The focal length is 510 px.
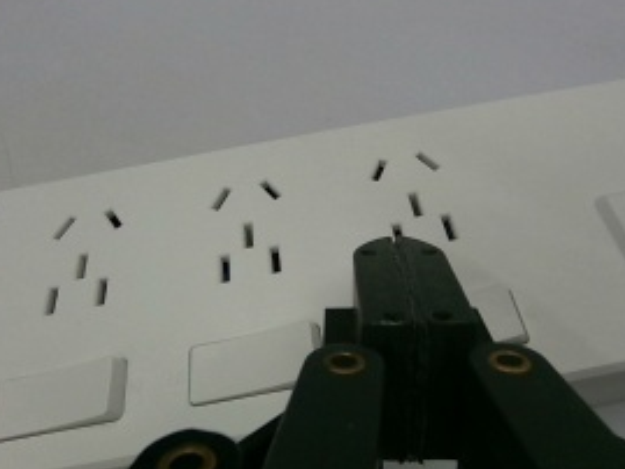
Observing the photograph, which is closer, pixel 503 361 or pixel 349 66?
pixel 503 361

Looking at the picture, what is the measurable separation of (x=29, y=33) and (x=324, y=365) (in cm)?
26.7

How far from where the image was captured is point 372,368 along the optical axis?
0.069m

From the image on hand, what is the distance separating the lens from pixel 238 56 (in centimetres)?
22.6

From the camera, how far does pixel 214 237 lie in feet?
0.442

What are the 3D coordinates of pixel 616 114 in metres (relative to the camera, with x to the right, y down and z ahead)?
(0.087, -0.034, 0.139)

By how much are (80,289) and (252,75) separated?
12.2 cm

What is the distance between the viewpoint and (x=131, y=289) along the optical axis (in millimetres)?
129

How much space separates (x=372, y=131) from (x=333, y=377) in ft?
0.320

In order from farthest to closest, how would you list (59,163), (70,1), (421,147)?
(70,1) → (59,163) → (421,147)

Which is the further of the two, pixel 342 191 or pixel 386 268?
pixel 342 191

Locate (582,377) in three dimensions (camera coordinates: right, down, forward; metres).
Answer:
(0.056, 0.030, 0.100)

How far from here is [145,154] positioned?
7.74 inches

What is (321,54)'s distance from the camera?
21.9 cm

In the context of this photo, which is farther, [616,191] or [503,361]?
[616,191]

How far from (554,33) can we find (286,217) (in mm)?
151

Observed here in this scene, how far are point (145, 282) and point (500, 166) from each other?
0.098 m

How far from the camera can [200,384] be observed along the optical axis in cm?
11.0

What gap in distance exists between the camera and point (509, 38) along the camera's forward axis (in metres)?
0.208

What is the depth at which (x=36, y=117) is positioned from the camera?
8.68 inches

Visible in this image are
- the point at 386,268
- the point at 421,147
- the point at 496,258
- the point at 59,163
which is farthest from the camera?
the point at 59,163

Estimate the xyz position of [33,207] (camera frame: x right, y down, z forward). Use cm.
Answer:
(-8.0, -0.8, 15.1)

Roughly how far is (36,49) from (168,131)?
0.339ft
